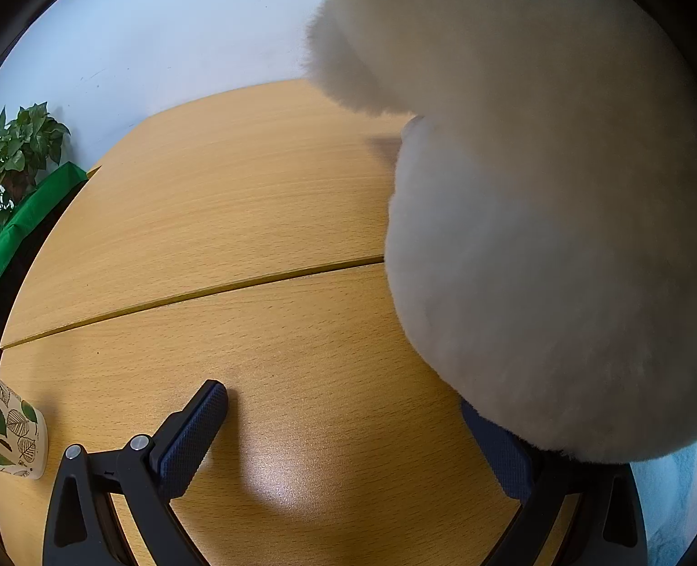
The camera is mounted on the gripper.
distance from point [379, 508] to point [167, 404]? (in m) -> 0.098 m
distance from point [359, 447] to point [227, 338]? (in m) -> 0.076 m
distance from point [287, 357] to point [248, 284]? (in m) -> 0.047 m
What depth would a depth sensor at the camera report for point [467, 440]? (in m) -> 0.094 m
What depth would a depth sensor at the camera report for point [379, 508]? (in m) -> 0.076 m
